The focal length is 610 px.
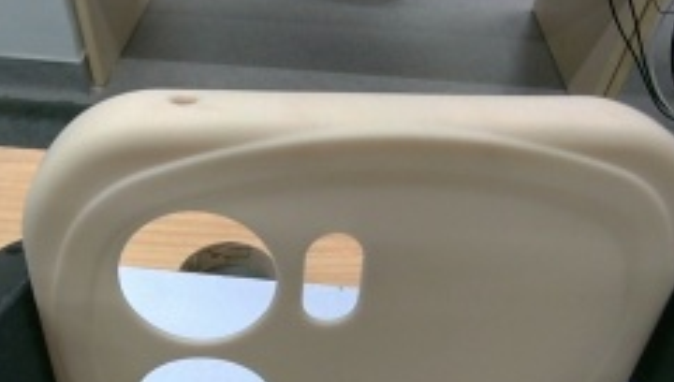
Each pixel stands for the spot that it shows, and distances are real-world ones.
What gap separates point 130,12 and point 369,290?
1.694m

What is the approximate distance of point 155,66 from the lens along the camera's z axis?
1543mm

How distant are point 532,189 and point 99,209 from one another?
4.8cm

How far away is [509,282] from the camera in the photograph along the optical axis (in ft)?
0.249

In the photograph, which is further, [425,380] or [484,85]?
[484,85]

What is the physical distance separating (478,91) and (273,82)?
51.2 cm

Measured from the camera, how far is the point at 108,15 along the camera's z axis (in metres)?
1.446

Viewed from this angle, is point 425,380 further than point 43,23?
No

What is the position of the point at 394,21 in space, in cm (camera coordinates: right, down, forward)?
(16.2, -48.8, 179.0)

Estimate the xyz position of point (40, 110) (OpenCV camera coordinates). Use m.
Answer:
(-0.689, -0.186, 1.382)

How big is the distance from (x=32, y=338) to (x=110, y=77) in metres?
1.543

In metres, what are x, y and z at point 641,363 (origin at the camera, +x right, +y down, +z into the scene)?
(0.044, 0.025, 0.091)

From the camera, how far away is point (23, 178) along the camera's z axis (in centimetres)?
32.9

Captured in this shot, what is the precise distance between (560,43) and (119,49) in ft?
3.771

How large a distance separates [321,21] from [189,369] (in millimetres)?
1631

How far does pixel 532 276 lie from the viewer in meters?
0.076

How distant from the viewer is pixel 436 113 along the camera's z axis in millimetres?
68

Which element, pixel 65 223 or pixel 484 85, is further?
pixel 484 85

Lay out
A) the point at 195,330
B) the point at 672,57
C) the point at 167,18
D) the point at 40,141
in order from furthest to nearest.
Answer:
the point at 167,18 → the point at 672,57 → the point at 40,141 → the point at 195,330

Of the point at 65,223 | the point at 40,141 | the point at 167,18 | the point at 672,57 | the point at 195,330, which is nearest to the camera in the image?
the point at 65,223

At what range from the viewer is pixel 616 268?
7.7 centimetres

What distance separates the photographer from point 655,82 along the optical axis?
4.814 ft

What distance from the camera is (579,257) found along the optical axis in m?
0.076
